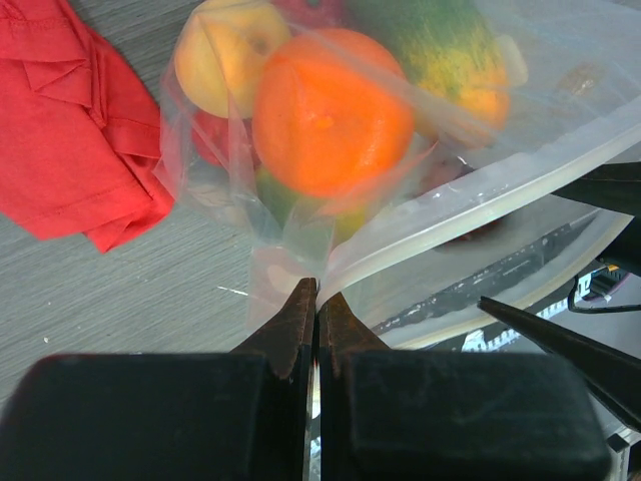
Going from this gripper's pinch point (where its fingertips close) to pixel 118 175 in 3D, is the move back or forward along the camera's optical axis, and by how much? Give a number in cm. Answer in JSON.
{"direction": "forward", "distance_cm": 12.0}

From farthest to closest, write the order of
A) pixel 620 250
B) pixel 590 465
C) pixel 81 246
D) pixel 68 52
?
pixel 620 250, pixel 81 246, pixel 68 52, pixel 590 465

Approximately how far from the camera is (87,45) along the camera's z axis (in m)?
0.24

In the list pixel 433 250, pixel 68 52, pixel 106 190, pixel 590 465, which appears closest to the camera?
pixel 590 465

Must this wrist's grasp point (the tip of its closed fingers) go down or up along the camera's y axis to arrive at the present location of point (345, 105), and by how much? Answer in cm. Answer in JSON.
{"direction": "up", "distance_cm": 7.4}

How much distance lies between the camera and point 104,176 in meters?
0.27

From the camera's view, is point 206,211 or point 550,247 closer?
point 206,211

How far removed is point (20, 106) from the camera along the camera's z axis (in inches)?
9.23

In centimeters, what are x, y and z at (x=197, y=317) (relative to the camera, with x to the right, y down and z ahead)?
(-11.0, 6.7, 35.1)

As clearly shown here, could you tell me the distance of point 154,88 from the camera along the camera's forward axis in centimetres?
27.1

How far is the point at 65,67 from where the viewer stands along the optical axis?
0.769 feet

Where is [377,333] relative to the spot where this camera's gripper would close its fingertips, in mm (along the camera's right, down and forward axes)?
(64, 83, 281)

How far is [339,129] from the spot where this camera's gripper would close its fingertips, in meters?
0.07

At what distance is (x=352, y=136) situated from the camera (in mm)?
167

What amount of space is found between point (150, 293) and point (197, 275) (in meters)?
0.04

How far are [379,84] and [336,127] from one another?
26mm

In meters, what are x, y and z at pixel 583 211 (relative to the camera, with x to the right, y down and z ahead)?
(0.313, -0.036, 0.463)

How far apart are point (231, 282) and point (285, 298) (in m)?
0.05

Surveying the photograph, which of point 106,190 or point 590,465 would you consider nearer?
point 590,465

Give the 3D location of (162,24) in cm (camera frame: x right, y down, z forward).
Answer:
(-10.5, -14.4, 25.8)

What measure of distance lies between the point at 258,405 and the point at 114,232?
28.8 centimetres

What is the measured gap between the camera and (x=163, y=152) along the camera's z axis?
277 millimetres

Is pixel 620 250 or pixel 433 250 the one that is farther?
pixel 620 250

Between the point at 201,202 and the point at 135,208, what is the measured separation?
0.158ft

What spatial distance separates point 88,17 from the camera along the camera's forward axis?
24.4 centimetres

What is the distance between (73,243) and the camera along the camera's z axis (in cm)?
29.2

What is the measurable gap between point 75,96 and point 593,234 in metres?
0.54
